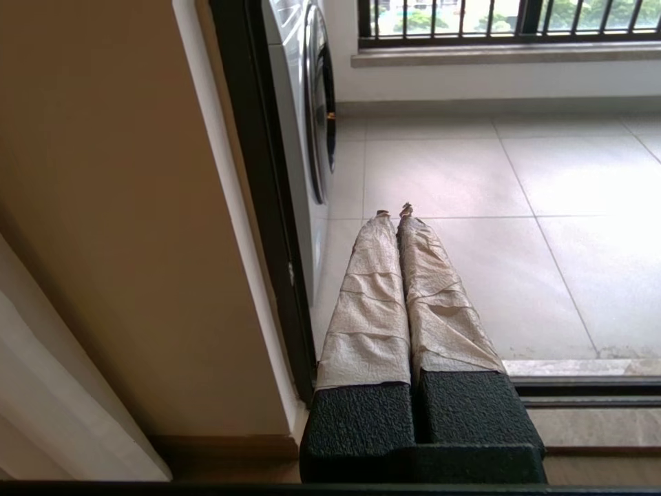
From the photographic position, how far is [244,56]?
0.462m

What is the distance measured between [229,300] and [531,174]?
1.497 metres

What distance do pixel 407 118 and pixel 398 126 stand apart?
77 mm

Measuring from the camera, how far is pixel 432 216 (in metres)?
1.568

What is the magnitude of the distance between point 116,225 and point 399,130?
1.724 m

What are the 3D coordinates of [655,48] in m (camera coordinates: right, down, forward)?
(1.506, -0.926, 1.973)

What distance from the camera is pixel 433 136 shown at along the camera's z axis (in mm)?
1970

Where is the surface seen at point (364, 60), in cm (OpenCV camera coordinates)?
(15.9, -86.7, 206.4)

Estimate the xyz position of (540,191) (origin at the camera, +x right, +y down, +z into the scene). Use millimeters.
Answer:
(780, -208, 1614)

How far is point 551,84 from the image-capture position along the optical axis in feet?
6.830

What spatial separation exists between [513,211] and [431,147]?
0.520 metres

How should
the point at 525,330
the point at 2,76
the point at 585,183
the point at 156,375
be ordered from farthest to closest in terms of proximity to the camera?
1. the point at 585,183
2. the point at 525,330
3. the point at 156,375
4. the point at 2,76

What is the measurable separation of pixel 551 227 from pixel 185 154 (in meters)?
1.355

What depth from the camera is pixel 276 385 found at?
71.9 centimetres

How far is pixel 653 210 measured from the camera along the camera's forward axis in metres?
1.490

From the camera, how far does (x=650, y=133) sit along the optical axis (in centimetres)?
184.3

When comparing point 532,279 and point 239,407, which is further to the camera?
point 532,279

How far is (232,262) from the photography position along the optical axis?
53.5 cm

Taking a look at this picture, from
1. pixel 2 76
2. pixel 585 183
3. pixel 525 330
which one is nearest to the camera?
pixel 2 76

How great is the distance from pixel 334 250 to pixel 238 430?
2.583 ft

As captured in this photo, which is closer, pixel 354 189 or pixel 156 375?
pixel 156 375

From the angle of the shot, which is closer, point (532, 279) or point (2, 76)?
point (2, 76)

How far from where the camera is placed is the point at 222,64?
18.21 inches
